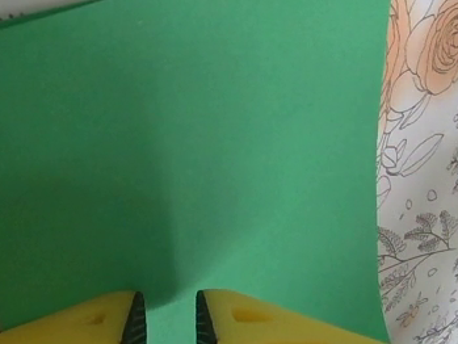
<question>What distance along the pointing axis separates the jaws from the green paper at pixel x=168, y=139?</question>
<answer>about 0.6 centimeters</answer>
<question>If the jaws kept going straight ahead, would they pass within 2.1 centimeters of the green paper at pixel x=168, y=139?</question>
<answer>no</answer>
